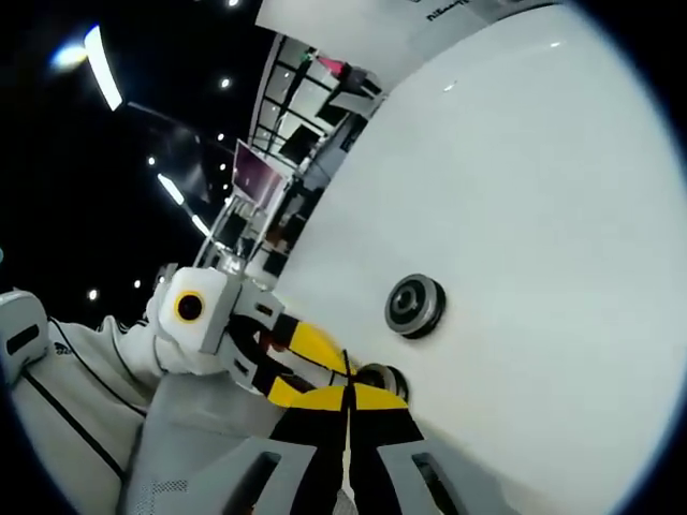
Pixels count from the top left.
The scene depth at point [282, 105] is 120.5 inches.
The scene depth at point [454, 351] is 4.6 inches.
The scene depth at point [456, 184] is 7.1 inches.
The scene depth at point [471, 220] is 5.9 inches.
The scene depth at point [523, 318] is 3.5 inches.
